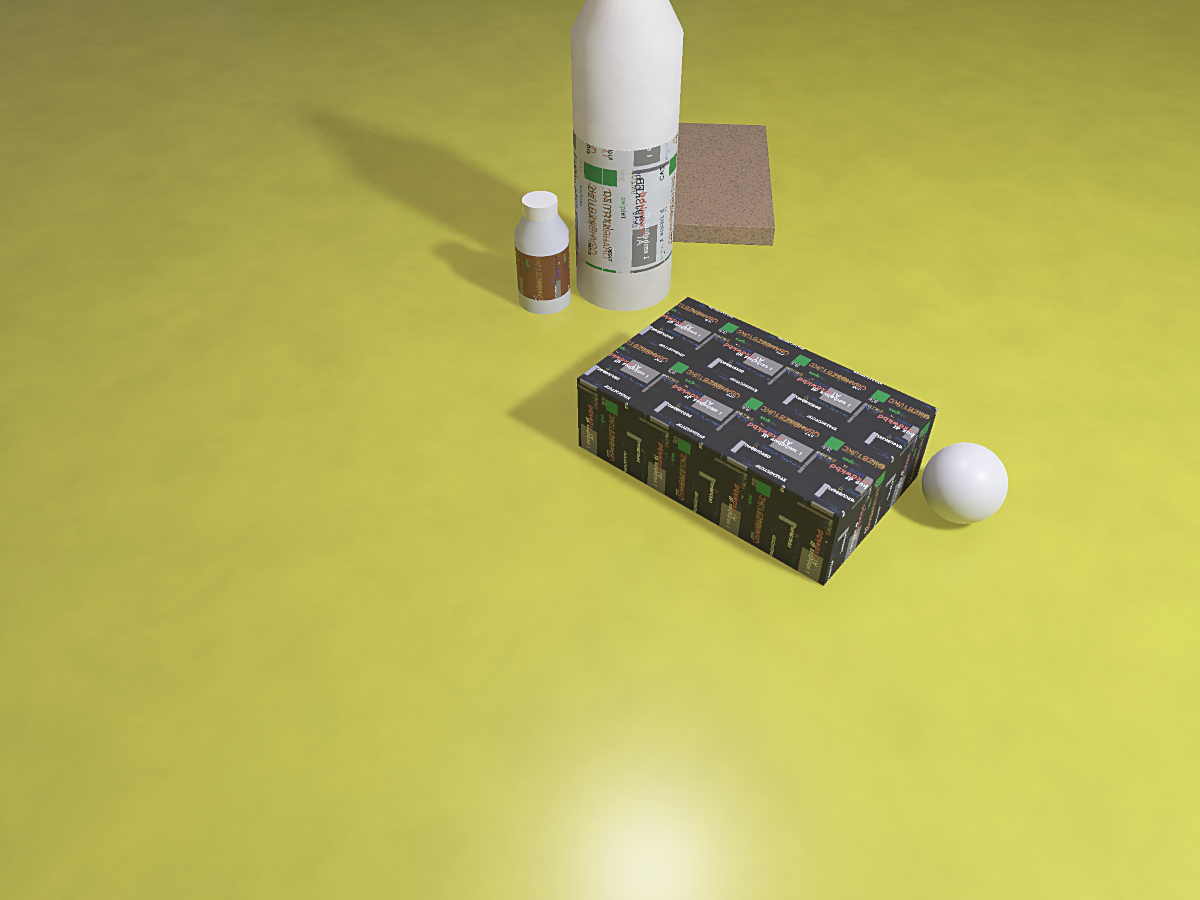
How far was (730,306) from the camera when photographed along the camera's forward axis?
35.35 inches

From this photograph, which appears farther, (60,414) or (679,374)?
(60,414)

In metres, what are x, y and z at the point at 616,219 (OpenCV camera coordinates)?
(0.014, -0.195, 0.830)

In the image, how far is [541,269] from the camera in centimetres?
85.7

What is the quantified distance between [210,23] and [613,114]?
37.25 inches

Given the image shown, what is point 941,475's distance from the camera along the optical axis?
0.67m

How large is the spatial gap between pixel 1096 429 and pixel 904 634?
0.28 meters

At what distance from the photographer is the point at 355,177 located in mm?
1082

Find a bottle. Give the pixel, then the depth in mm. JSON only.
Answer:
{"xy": [542, 255], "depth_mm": 848}

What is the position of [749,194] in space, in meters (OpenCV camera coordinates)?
(0.153, -0.262, 1.008)

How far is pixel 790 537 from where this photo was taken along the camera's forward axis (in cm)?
65.3

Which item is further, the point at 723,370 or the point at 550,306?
the point at 550,306

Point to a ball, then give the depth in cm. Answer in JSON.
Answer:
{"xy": [964, 483], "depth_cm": 66.2}

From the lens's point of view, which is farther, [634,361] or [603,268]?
[603,268]

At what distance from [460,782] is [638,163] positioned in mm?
496

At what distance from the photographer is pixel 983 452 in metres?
0.67

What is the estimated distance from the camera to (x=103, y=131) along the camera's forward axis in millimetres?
1169

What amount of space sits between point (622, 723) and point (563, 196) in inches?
25.12

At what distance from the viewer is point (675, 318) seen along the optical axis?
2.516 ft
